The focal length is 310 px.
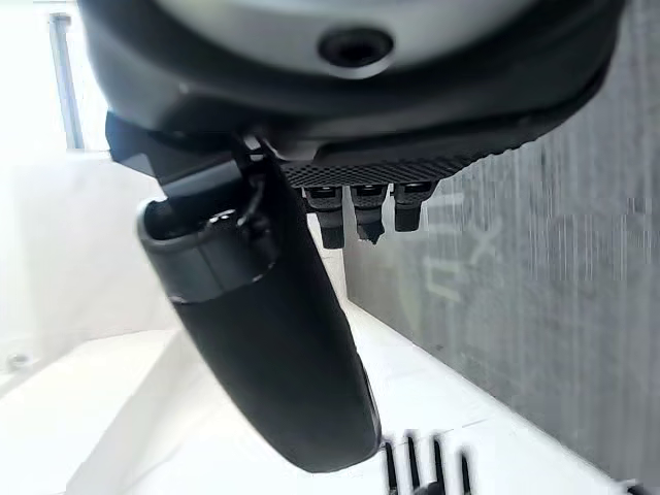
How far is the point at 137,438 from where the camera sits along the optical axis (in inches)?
43.83

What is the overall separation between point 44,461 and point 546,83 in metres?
1.33

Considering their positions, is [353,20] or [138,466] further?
[138,466]

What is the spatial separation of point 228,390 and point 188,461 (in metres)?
1.26

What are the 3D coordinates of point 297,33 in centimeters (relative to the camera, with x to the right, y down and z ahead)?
(-0.4, -3.1, 4.2)

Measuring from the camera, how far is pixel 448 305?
1.16 m

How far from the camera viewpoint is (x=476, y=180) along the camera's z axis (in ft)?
3.10

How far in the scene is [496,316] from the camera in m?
0.95

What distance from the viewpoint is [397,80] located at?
0.160 ft

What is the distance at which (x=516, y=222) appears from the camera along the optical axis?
2.751ft

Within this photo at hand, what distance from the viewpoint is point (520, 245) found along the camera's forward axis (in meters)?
0.84

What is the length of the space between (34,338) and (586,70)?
6.904 feet

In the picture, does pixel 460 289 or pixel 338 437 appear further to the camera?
pixel 460 289

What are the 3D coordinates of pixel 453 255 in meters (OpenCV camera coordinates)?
(0.444, -0.018, 1.097)

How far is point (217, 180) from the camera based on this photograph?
5.8 centimetres

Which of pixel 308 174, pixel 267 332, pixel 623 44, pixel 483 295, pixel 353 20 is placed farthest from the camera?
pixel 483 295

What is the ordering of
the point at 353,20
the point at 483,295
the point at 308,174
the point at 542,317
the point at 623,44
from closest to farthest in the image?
1. the point at 353,20
2. the point at 308,174
3. the point at 623,44
4. the point at 542,317
5. the point at 483,295

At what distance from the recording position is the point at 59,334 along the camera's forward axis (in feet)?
5.09

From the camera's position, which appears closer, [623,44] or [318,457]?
[318,457]

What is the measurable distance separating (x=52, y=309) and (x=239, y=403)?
6.519ft

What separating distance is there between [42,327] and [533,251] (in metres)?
2.08

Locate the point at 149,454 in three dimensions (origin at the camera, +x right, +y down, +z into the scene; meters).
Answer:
(-0.632, 0.686, 1.104)

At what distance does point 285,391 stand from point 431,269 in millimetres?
1231
